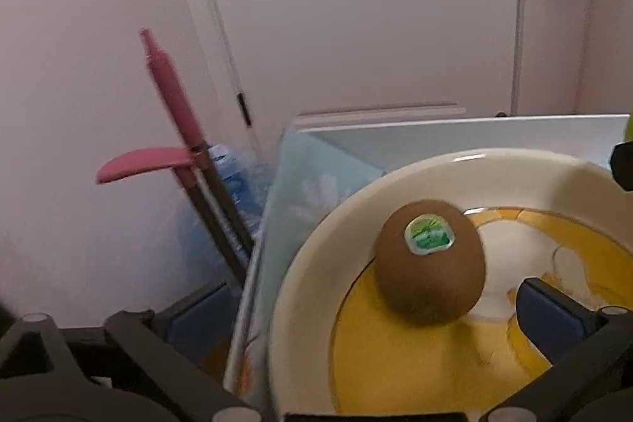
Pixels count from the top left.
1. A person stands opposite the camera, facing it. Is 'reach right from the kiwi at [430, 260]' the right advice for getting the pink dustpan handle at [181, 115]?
yes
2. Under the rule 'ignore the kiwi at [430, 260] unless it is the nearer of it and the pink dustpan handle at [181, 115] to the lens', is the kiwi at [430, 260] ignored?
no
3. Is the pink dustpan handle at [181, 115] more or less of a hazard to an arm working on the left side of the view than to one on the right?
more
